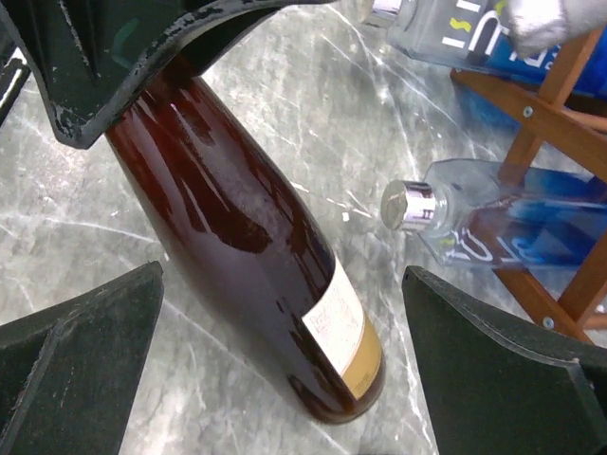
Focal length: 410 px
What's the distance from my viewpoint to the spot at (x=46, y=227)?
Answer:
27.0 centimetres
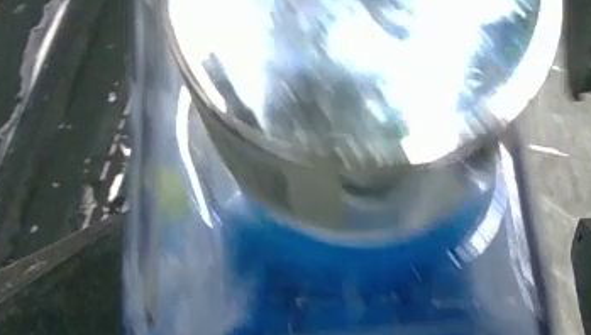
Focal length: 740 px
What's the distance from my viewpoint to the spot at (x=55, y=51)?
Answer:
41.2 centimetres
